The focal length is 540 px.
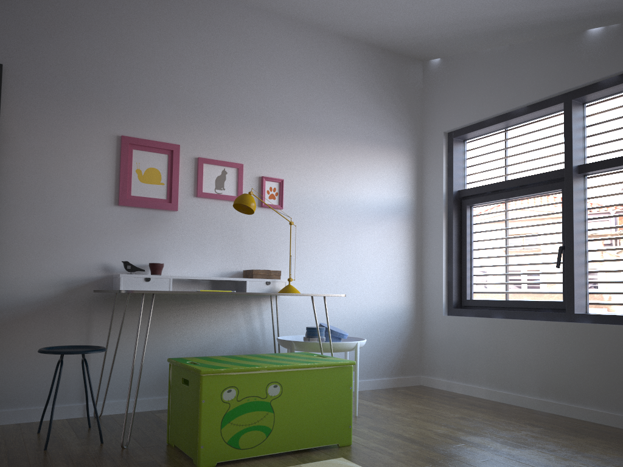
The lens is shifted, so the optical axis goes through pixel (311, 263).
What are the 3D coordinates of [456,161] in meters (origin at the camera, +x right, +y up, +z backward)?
(1.21, 0.85, -4.48)

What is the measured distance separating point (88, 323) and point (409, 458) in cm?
202

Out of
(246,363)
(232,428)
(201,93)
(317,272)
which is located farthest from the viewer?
(317,272)

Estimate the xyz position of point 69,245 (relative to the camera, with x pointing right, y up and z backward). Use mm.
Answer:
(-1436, 106, -3199)

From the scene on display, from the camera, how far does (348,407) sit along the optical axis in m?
2.67

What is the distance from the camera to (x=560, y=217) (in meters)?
3.74

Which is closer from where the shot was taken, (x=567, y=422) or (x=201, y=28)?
(x=567, y=422)

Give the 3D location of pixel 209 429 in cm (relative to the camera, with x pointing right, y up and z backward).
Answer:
(-43, -71, -229)

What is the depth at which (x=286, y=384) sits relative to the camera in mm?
2497

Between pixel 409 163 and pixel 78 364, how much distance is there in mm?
3018

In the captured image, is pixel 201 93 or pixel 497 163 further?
pixel 497 163

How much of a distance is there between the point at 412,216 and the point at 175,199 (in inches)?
81.6

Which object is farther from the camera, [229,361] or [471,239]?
[471,239]

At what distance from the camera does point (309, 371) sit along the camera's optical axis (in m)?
2.57

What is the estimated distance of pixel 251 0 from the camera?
377cm

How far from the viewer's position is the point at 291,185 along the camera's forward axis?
401 centimetres

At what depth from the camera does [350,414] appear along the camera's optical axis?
2.68 metres

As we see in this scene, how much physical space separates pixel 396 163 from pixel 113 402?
2864mm

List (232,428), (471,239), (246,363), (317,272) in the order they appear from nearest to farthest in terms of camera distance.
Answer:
(232,428)
(246,363)
(317,272)
(471,239)

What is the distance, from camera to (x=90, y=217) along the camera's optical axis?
10.7ft

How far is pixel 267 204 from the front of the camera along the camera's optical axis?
3.88 m

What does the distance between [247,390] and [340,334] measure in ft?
4.09

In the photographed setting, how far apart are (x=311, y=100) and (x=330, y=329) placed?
179 cm
